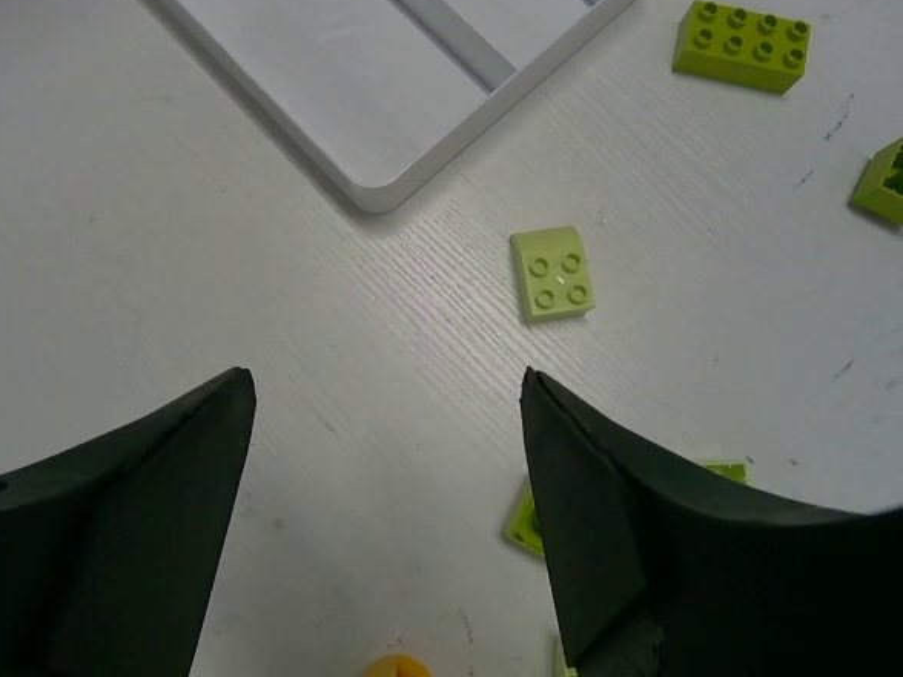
In the gripper's forward direction, the gap from the tips to the green lego seen at x=727, y=43 measures 9.0 in.
With the gripper as reference, the green brick seen at x=877, y=194 sits to the right.
For alignment with the green lego seen at x=727, y=43, the direction of travel is right.
Looking down the gripper's axis, the fingertips are behind the green brick seen at x=877, y=194 by 6.4 in.
